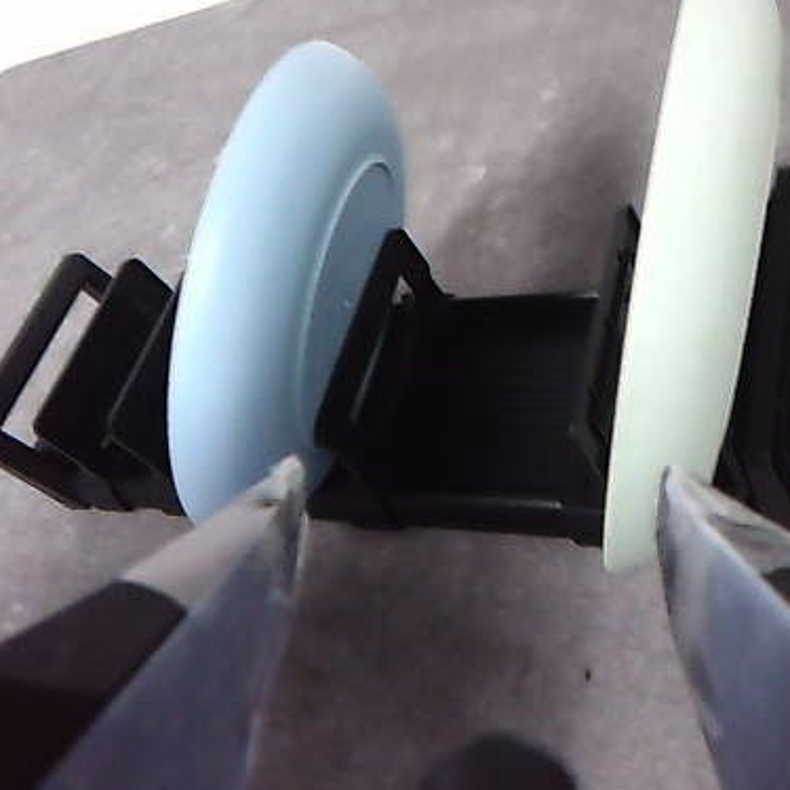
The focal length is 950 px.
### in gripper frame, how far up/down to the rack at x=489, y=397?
0.122 m down

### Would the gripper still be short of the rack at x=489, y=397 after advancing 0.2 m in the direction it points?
Yes

